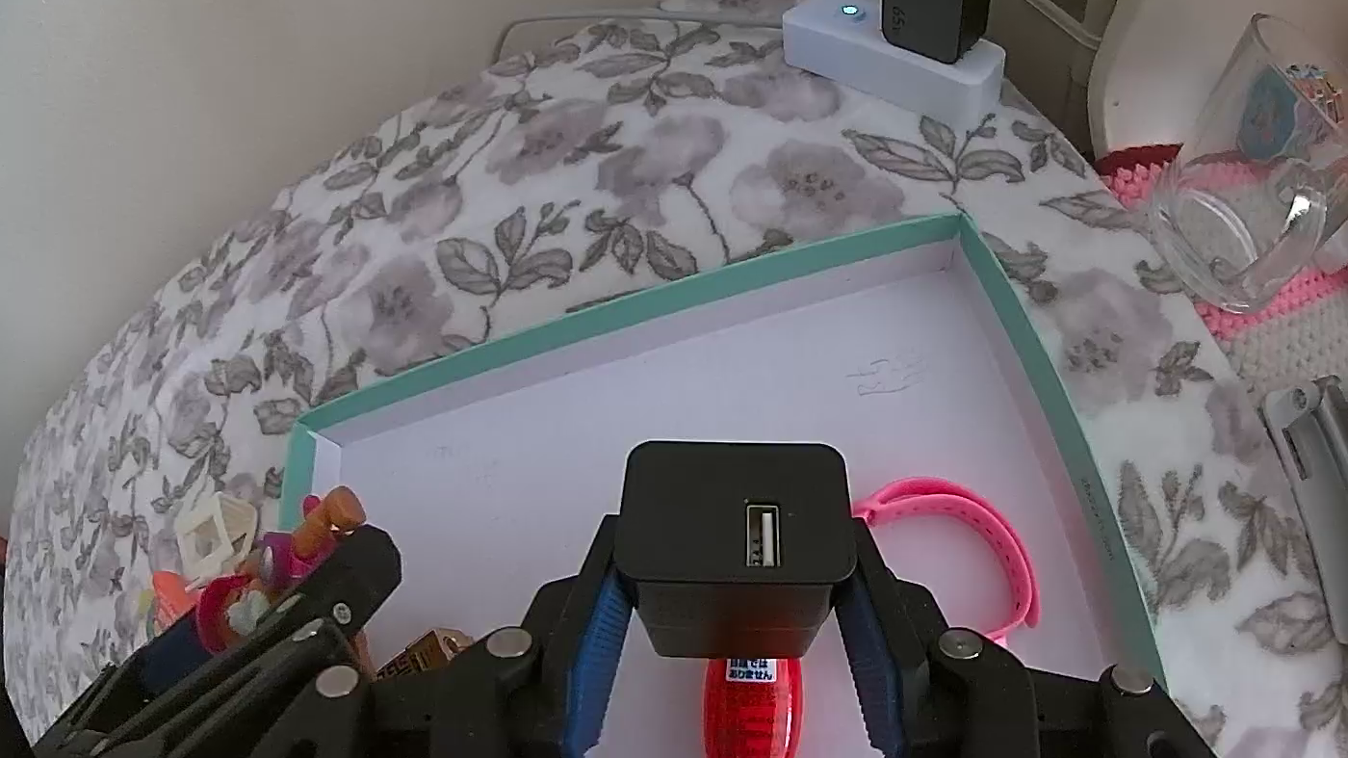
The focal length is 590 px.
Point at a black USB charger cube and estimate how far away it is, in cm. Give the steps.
Location: (735, 541)
Edges: (614, 548), (855, 552)
Size in the image = √((855 - 614)² + (552 - 548)²) = 241 px
Physical size ≈ 4.1 cm
Depth = focal length × physical size / size in the image = 590 × 4.1 / 241 = 10.0 cm
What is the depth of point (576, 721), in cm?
6.7
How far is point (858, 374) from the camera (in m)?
0.206
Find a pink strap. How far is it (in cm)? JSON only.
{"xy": [921, 494], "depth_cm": 17.1}
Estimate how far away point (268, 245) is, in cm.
34.0
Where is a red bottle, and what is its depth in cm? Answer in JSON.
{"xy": [751, 693], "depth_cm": 14.6}
